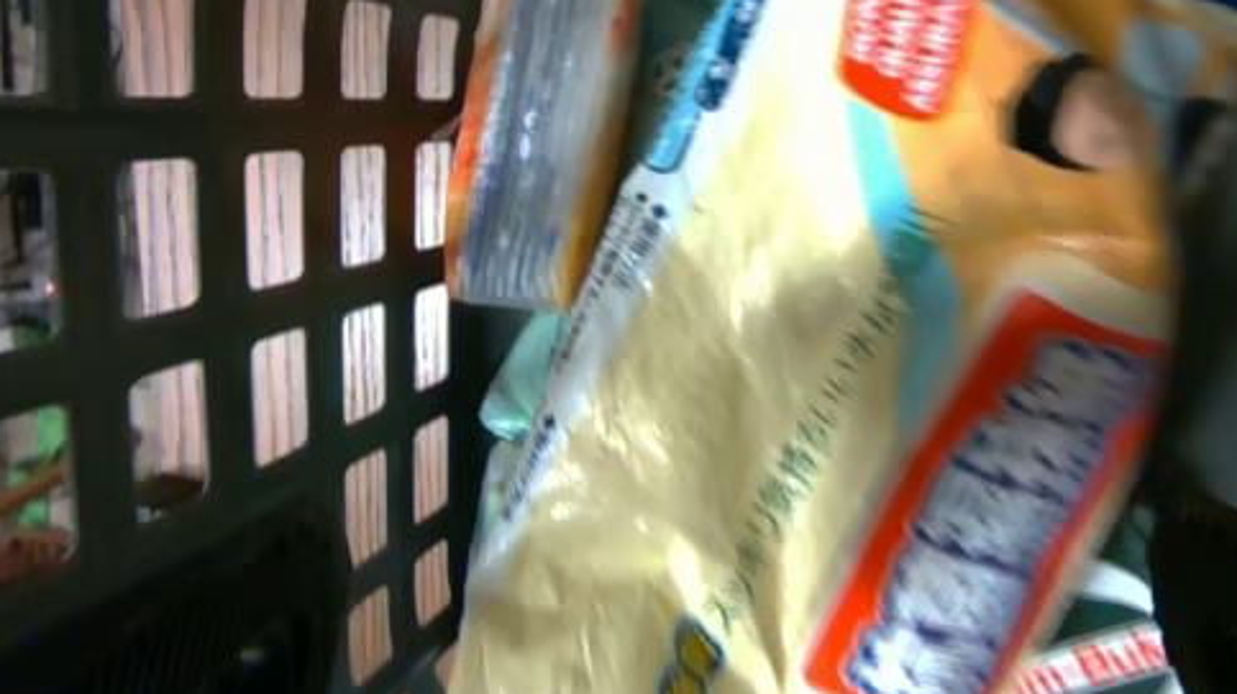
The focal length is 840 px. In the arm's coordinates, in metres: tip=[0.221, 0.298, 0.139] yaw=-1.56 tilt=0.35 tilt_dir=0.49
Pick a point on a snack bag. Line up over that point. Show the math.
Snack bag: pixel (833, 446)
Where the gripper would land: (792, 376)
Offset right in the picture ~ 0.008 m
Offset up in the picture ~ -0.012 m
Picture right, in the arm's axes = (cos(yaw), sin(yaw)) = (cos(-1.56), sin(-1.56)) = (0.011, -1.000)
Picture up, in the arm's axes = (-sin(yaw), cos(yaw)) = (1.000, 0.011)
Move = offset right * picture right + offset up * picture up = 0.008 * (0.011, -1.000) + (-0.012) * (1.000, 0.011) = (-0.012, -0.008) m
Target = tip + move = (0.221, 0.298) + (-0.012, -0.008) = (0.209, 0.290) m
Length of the move = sqrt((-0.012)**2 + (-0.008)**2) = 0.014 m
Lined up before the move (within 0.02 m)? 0.014 < 0.02, so yes
